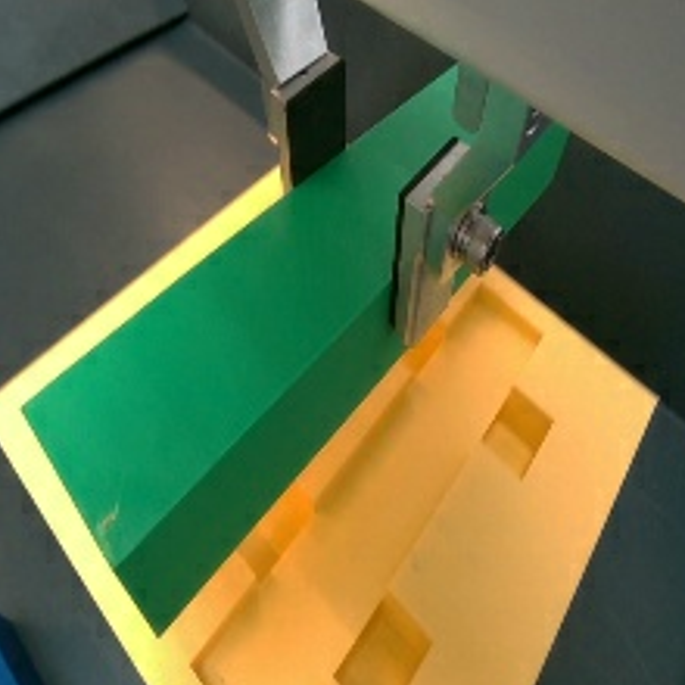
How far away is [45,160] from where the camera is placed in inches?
14.48

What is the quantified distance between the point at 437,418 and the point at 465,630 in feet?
0.257

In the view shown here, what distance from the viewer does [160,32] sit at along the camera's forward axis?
46.2 cm

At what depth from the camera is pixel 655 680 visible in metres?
0.233

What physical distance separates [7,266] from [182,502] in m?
0.301

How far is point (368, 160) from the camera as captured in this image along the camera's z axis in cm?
15.1

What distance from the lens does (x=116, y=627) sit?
176mm

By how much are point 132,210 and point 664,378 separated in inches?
14.50

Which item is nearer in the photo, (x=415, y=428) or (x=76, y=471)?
(x=76, y=471)

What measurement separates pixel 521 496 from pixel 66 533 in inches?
7.54

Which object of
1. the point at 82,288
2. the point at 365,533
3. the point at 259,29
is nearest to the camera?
the point at 259,29

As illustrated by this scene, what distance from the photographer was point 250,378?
10.7cm

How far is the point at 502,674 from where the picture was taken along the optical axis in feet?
0.590

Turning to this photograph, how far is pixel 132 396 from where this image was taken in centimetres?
10.3

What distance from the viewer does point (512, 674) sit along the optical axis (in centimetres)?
18.0

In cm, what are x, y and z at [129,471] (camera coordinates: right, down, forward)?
(-4.2, 1.9, 9.5)

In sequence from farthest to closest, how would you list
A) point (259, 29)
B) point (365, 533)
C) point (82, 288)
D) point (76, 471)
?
1. point (82, 288)
2. point (365, 533)
3. point (259, 29)
4. point (76, 471)

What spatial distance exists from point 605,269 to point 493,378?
0.354 ft

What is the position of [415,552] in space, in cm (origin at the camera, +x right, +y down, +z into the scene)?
(3.0, 6.5, 19.9)

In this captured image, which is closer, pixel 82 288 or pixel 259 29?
pixel 259 29

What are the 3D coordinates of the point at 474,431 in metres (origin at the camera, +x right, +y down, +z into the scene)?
(0.066, 0.033, 0.240)

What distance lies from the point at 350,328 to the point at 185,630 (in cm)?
11.9
